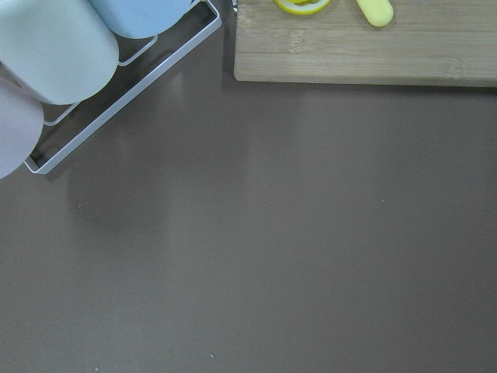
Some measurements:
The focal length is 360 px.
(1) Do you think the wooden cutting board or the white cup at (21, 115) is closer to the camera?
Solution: the white cup
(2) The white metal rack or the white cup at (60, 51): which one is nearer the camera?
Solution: the white cup
